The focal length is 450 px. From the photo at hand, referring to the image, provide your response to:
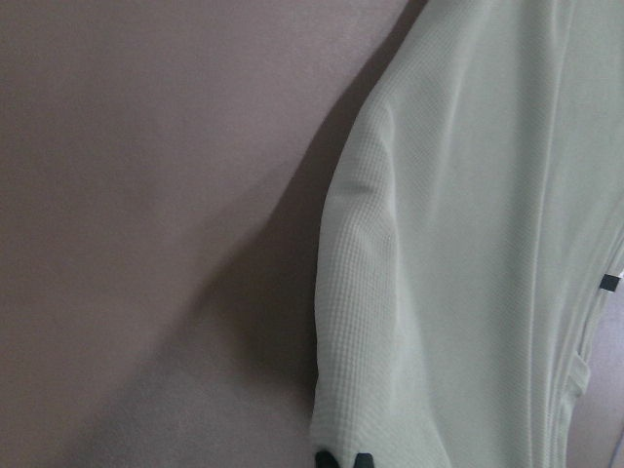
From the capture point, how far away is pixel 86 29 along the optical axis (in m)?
0.173

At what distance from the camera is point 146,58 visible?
186mm

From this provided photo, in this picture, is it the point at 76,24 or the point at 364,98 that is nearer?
the point at 76,24

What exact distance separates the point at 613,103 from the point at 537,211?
0.444 feet

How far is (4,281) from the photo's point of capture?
16.9 cm

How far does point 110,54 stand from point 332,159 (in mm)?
114

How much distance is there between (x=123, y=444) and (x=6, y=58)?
0.534 feet

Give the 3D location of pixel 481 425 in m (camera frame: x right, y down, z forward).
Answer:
(0.125, 0.140, 0.336)

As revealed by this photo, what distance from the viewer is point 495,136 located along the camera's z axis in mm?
306

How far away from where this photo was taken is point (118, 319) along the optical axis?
193 mm

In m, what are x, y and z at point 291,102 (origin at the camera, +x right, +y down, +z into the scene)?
(-0.011, -0.066, 0.223)

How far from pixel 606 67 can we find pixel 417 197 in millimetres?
234

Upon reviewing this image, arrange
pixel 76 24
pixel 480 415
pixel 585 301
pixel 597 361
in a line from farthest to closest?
pixel 597 361 → pixel 585 301 → pixel 480 415 → pixel 76 24

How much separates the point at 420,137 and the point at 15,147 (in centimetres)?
20.0

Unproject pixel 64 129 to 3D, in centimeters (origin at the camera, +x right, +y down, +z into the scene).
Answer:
(-9.5, -4.1, 17.3)

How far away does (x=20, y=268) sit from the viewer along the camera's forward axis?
17.2 centimetres

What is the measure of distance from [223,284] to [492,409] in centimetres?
24.3

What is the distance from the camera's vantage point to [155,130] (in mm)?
191

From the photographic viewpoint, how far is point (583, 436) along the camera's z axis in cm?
44.2

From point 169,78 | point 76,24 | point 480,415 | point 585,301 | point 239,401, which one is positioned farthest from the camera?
point 585,301

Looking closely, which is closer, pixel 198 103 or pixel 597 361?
pixel 198 103

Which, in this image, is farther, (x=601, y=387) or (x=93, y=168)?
(x=601, y=387)

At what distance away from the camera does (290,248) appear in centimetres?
23.3
